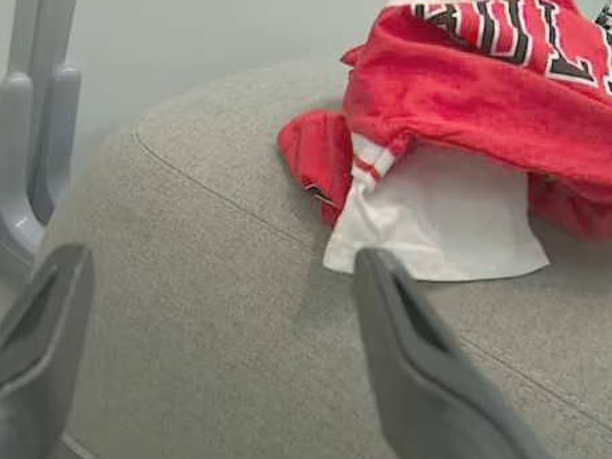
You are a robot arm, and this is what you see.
Q1. Given 7 inches, is the spot at [210, 176] nearer the camera than that? Return JSON.
A1. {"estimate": false}

Q2. how far the spot at [403, 331] from the spot at [91, 187]
Give it in inches. No need to be exact. Return JSON.
A2. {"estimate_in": 13}

Q3. what depth is the spot at [91, 187] at
Give it in inches. No need to be exact. Return JSON.
A3. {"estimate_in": 15}

Q4. What is the distance between the camera and the spot at [403, 331], in inches? No need to be exact. Return JSON.
A4. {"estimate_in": 3}

Q5. depth check: the spot at [64, 20] vs the spot at [98, 156], which is farther
Return JSON.
A5. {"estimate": "spot at [64, 20]"}

Q6. Checking: how far is the spot at [479, 8] from my camera right now, in inches? No need to be exact. Return JSON.
A6. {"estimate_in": 13}

